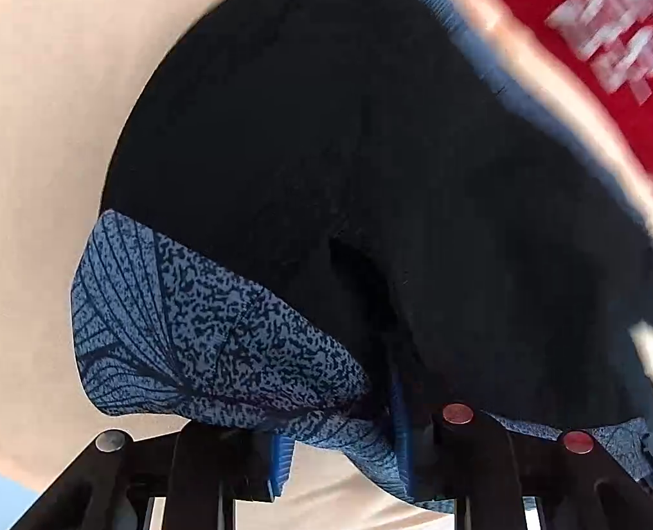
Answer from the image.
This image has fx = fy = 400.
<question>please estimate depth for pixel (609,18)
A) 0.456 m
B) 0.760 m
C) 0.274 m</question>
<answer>C)</answer>
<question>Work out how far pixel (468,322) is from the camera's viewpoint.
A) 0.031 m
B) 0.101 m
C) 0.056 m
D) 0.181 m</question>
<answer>D)</answer>
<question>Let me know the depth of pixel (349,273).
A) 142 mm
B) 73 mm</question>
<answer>A)</answer>
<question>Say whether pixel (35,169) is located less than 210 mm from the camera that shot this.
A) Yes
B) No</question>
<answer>A)</answer>
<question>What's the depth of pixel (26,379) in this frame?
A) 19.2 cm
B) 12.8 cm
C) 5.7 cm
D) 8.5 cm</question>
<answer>B)</answer>
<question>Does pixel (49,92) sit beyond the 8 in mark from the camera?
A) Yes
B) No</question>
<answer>B)</answer>
